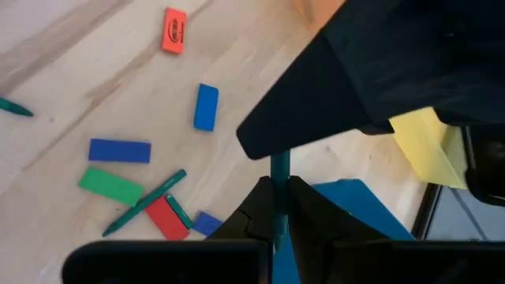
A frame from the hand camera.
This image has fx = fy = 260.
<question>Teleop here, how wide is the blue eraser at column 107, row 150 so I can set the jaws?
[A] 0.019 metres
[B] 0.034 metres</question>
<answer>A</answer>
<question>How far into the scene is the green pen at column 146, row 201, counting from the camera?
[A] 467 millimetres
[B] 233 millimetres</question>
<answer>B</answer>
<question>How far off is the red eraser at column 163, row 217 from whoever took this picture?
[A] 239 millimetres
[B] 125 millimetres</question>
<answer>A</answer>
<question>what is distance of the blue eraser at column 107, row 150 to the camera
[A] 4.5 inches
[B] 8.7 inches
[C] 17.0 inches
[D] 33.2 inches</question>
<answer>B</answer>
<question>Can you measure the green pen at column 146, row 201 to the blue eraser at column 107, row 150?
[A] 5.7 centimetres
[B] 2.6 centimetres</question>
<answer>A</answer>
